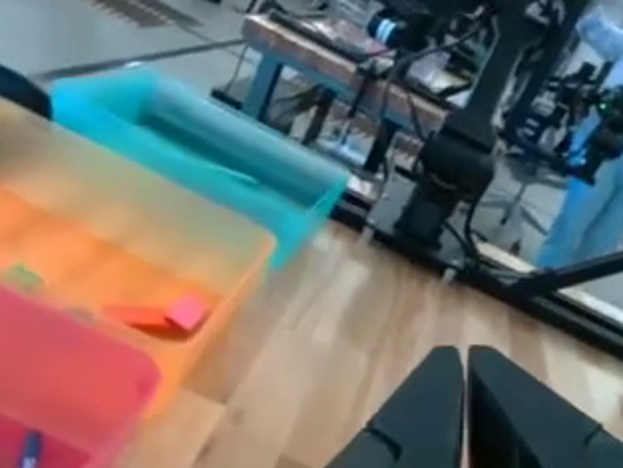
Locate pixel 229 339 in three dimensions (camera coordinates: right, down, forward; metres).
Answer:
(-0.058, 0.079, 0.489)

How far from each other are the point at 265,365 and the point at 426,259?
31.6 cm

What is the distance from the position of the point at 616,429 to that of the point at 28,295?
0.52 metres

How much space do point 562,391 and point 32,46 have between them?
3329 mm

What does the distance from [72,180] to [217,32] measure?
4519 mm

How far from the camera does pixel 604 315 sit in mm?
780

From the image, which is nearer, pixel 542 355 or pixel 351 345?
pixel 351 345

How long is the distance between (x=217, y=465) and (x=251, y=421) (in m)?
0.05

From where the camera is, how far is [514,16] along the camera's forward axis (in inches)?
22.85

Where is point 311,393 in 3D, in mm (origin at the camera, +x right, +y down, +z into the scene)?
(1, 116, 467)

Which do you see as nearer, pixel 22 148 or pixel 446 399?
pixel 446 399

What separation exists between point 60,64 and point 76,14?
895 millimetres

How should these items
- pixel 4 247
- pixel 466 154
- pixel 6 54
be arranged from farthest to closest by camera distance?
1. pixel 6 54
2. pixel 466 154
3. pixel 4 247

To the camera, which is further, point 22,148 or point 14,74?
point 14,74

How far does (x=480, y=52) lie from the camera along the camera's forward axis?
0.63m

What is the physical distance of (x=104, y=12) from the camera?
4.28 metres

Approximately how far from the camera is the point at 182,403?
0.41 meters

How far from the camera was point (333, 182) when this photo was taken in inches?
29.44

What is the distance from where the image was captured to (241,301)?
50.1 cm

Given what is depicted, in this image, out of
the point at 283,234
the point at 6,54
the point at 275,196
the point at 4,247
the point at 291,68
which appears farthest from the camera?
the point at 6,54

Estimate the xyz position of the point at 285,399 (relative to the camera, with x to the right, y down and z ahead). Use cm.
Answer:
(-1.6, 11.5, 45.1)

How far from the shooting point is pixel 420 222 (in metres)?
0.75

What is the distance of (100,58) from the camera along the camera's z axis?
139.87 inches
